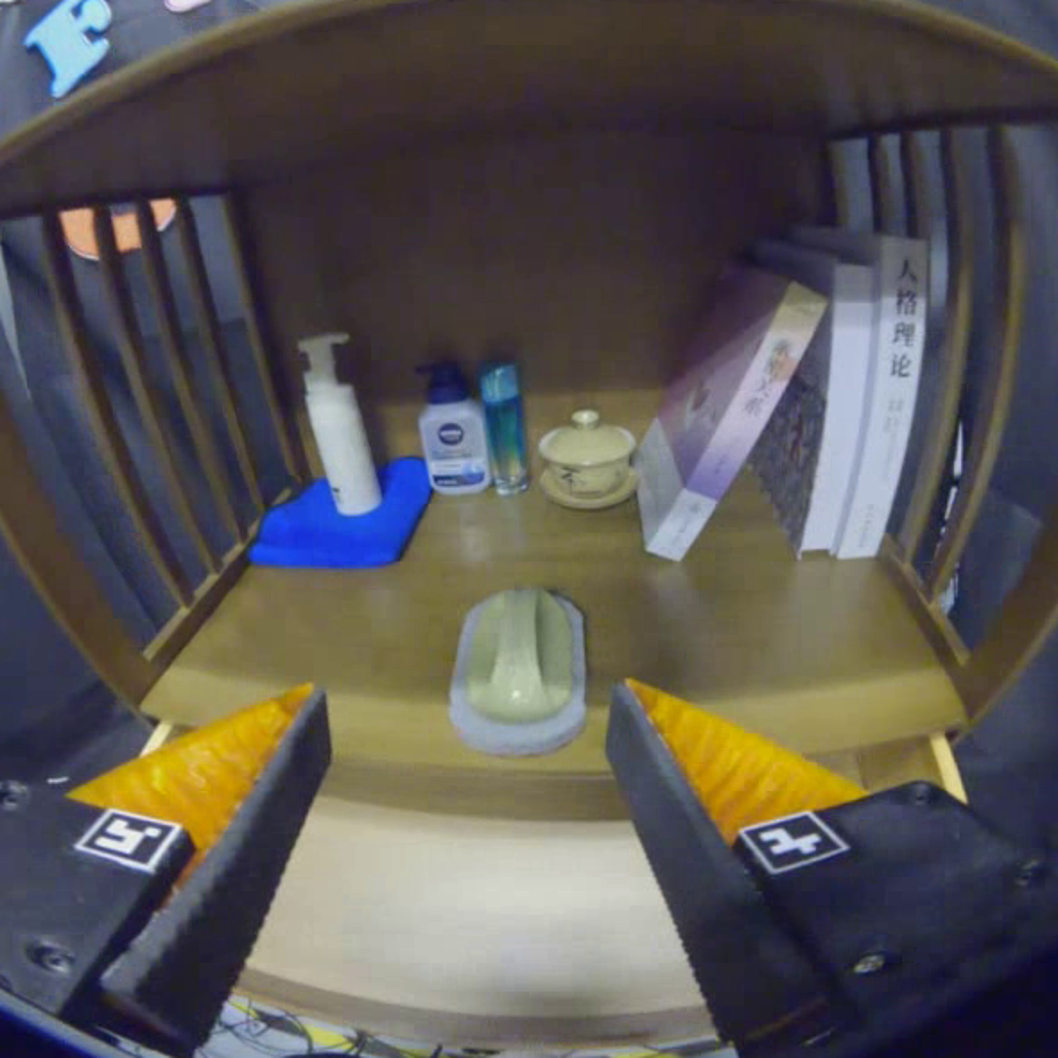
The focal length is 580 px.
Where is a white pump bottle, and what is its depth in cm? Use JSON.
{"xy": [341, 425], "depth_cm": 48.5}
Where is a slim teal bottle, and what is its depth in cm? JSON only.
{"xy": [504, 425], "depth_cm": 50.7}
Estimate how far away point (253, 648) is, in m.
0.373
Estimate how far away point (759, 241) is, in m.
0.403
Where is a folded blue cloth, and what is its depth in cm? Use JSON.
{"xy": [332, 528], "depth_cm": 48.1}
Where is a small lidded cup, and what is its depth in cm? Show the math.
Pixel: (587, 452)
Opposite edges: (540, 459), (632, 459)
Size in the image = 632 − 540 = 92 px
True size ≈ 7.6 cm
Depth = focal length × true size ÷ size in the image = 580 × 7.6 ÷ 92 = 47.9 cm
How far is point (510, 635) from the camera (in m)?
0.291
